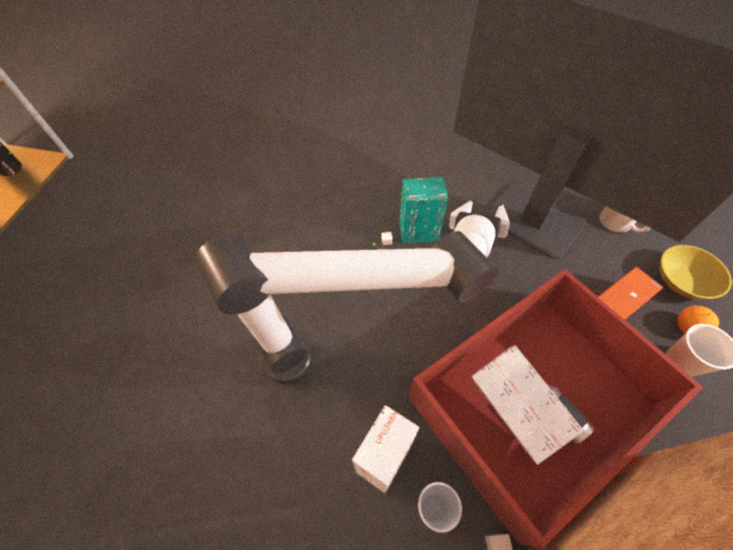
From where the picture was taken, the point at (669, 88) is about 655 mm away.
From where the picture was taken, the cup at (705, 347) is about 801 mm away.
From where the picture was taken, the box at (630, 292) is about 836 mm away.
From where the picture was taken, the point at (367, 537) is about 675 mm away.
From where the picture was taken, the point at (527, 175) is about 1127 mm away.
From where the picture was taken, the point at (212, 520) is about 694 mm away.
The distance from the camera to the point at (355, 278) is 544 mm.
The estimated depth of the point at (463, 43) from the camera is 1510 mm.
